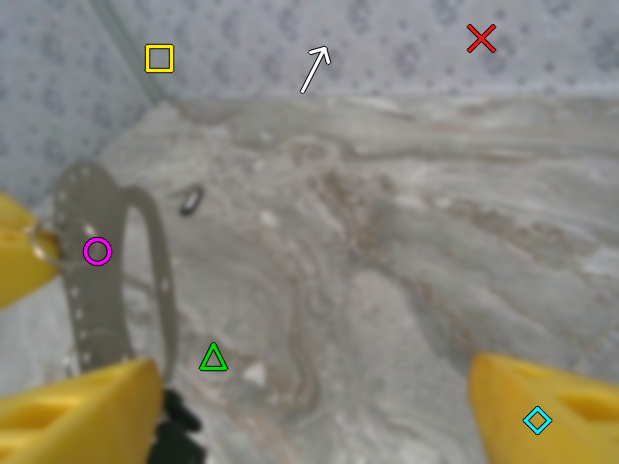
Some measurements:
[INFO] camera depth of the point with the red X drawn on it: 0.46 m
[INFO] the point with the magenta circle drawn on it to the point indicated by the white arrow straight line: 0.51 m
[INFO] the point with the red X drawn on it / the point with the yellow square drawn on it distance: 0.60 m
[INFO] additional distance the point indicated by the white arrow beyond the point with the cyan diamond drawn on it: 0.50 m
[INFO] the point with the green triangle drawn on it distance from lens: 0.33 m
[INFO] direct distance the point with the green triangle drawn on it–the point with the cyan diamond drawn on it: 0.30 m
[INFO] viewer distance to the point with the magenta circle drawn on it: 0.16 m
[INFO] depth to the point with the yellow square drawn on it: 0.75 m
